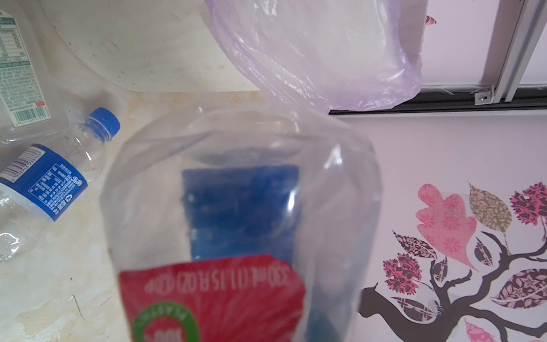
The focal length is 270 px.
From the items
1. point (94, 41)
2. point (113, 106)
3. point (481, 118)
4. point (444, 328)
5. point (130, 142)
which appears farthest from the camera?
point (481, 118)

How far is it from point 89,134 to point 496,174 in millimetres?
772

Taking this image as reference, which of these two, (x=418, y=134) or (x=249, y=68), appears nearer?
(x=249, y=68)

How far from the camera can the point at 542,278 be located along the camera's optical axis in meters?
0.571

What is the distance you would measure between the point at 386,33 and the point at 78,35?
0.266 m

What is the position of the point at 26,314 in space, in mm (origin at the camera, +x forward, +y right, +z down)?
(242, -248, 135)

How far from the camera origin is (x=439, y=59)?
0.628 metres

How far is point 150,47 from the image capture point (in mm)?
206

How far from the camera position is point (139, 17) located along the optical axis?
0.606ft

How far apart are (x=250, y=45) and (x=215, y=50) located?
0.119 ft

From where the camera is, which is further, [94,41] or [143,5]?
[94,41]

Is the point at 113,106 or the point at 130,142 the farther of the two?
the point at 130,142

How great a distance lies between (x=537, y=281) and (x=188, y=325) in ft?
2.445

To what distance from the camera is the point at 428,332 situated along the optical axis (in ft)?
2.036

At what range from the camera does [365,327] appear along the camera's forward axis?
0.672 meters

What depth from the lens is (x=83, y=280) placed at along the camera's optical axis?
0.288 meters

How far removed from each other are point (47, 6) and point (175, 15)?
6.79 inches

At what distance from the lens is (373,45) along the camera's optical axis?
0.440 ft

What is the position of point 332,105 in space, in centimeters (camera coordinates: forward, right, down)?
(18.4, 3.7, -4.0)

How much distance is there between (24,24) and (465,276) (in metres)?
0.796

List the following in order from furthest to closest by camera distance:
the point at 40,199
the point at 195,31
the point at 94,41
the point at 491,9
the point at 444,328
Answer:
the point at 444,328 → the point at 491,9 → the point at 94,41 → the point at 40,199 → the point at 195,31

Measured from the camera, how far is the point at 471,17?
20.33 inches

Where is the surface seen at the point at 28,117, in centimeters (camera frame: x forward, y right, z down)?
(19.1, -19.2, -4.0)
